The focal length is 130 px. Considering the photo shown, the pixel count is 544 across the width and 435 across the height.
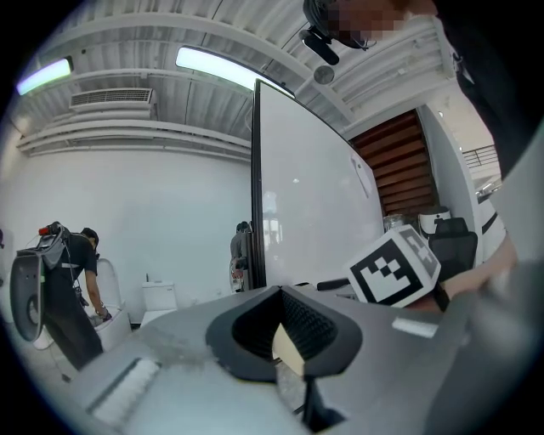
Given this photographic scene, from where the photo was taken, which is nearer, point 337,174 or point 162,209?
point 337,174

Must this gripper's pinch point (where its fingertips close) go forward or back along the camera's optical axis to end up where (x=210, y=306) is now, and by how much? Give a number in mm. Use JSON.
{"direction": "back", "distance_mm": 47}

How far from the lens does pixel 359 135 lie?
6.038ft

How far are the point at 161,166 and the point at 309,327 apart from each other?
2144mm

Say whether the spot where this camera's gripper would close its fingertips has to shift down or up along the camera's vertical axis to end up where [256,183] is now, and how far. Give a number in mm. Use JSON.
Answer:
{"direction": "up", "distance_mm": 129}

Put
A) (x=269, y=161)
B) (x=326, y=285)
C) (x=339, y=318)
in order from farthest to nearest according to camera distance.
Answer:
(x=269, y=161) → (x=326, y=285) → (x=339, y=318)

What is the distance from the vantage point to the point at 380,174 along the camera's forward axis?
2209 mm

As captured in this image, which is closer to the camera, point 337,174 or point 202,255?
point 337,174

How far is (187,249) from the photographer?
138.1 cm

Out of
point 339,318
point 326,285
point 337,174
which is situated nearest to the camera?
point 339,318

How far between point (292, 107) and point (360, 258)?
1.865 feet

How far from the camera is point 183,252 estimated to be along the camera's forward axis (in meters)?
1.343

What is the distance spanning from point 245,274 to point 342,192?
497 mm

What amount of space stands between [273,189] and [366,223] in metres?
0.645

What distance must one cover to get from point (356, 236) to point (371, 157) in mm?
2578

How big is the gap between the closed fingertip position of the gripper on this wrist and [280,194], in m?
0.224

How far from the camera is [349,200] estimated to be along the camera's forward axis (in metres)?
0.536

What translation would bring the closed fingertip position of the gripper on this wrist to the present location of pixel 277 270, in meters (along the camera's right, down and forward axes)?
(-0.002, 0.058, 0.156)

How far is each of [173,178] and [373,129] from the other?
3218 mm

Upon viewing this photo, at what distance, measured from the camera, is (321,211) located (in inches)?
15.34

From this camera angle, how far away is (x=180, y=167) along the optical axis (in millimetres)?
1478

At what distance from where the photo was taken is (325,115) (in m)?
1.518

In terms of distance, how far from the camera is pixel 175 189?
140.8cm

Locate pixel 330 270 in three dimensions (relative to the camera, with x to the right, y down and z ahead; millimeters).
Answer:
(177, 165, 375)

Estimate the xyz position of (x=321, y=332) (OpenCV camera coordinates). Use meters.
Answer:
(0.024, 0.059, 0.052)

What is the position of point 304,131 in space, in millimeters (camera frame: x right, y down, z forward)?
(111, -329, 418)

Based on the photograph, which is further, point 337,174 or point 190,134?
point 190,134
